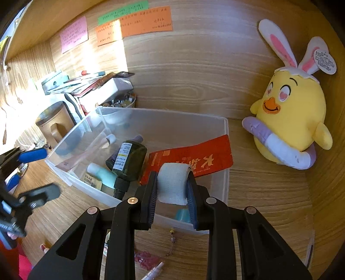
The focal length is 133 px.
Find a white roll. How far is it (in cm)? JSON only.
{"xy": [172, 183], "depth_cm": 10.3}
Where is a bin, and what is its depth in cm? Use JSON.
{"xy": [223, 172], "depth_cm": 12.3}
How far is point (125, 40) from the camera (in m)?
0.23
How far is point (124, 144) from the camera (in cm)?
19.0
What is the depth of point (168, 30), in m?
0.20
